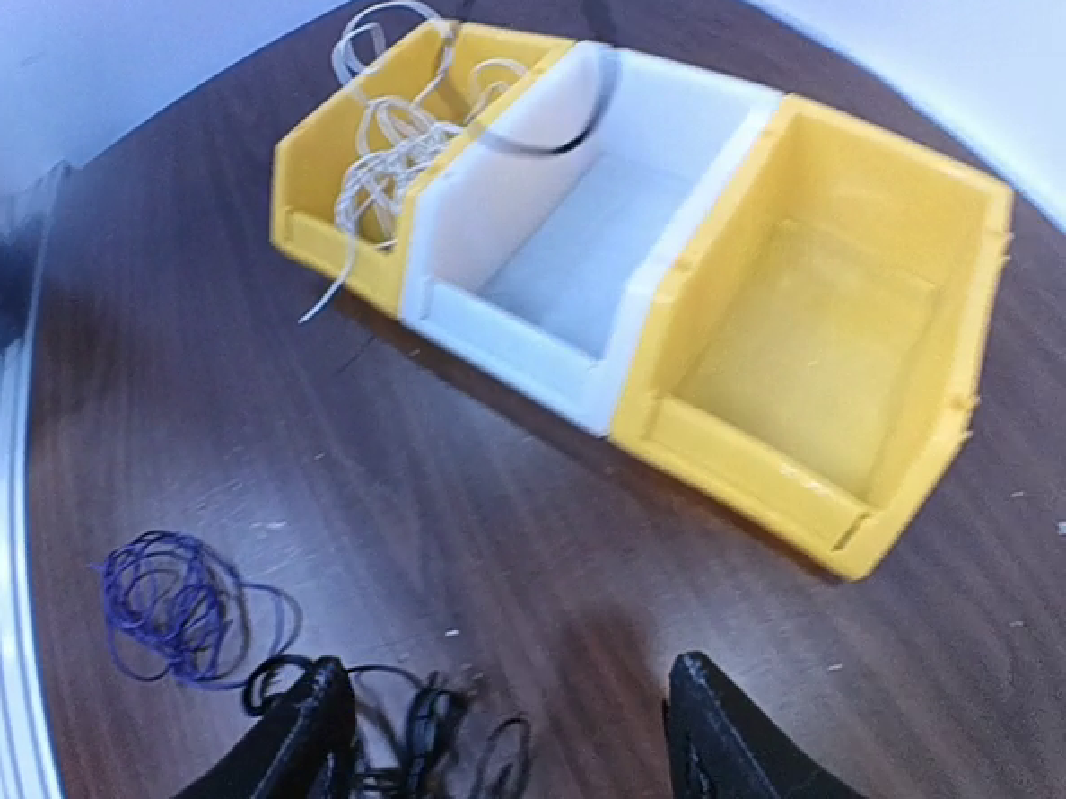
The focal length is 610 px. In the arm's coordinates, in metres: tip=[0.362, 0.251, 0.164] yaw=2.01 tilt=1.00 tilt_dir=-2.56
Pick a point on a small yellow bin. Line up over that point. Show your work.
Small yellow bin: at (318, 151)
Going straight down, the gripper lands at: (592, 702)
Error right in the picture: about -0.131 m
Error up in the picture: about 0.292 m
Picture right, in the arm's axes = (cos(yaw), sin(yaw)) = (cos(2.01), sin(2.01)) = (-0.425, 0.905)
Picture up, in the arm's axes = (-sin(yaw), cos(yaw)) = (-0.905, -0.425)
Move = error right * picture right + error up * picture up = -0.131 * (-0.425, 0.905) + 0.292 * (-0.905, -0.425) = (-0.209, -0.243) m
Target = tip + move = (0.362, 0.251) + (-0.209, -0.243) = (0.153, 0.008) m
Distance to move = sqrt((-0.209)^2 + (-0.243)^2) = 0.321 m
Already lined up (within 0.02 m)? 0.321 >= 0.02, so no
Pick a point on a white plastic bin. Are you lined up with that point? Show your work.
White plastic bin: at (541, 255)
Going straight down, the gripper lands at: (592, 702)
Error right in the picture: about -0.011 m
Error up in the picture: about 0.229 m
Picture right, in the arm's axes = (cos(yaw), sin(yaw)) = (cos(2.01), sin(2.01)) = (-0.425, 0.905)
Picture up, in the arm's axes = (-sin(yaw), cos(yaw)) = (-0.905, -0.425)
Move = error right * picture right + error up * picture up = -0.011 * (-0.425, 0.905) + 0.229 * (-0.905, -0.425) = (-0.203, -0.107) m
Target = tip + move = (0.362, 0.251) + (-0.203, -0.107) = (0.159, 0.144) m
Distance to move = sqrt((-0.203)^2 + (-0.107)^2) = 0.229 m
Lined up (within 0.02 m)? 0.229 >= 0.02, so no
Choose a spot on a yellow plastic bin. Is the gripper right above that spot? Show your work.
Yellow plastic bin: at (801, 386)
Going straight down, the gripper lands at: (592, 702)
Error right in the picture: about 0.109 m
Error up in the picture: about 0.128 m
Picture right, in the arm's axes = (cos(yaw), sin(yaw)) = (cos(2.01), sin(2.01)) = (-0.425, 0.905)
Picture up, in the arm's axes = (-sin(yaw), cos(yaw)) = (-0.905, -0.425)
Move = error right * picture right + error up * picture up = 0.109 * (-0.425, 0.905) + 0.128 * (-0.905, -0.425) = (-0.162, 0.044) m
Target = tip + move = (0.362, 0.251) + (-0.162, 0.044) = (0.200, 0.295) m
Distance to move = sqrt((-0.162)^2 + 0.044^2) = 0.168 m
Lined up (within 0.02 m)? 0.168 >= 0.02, so no
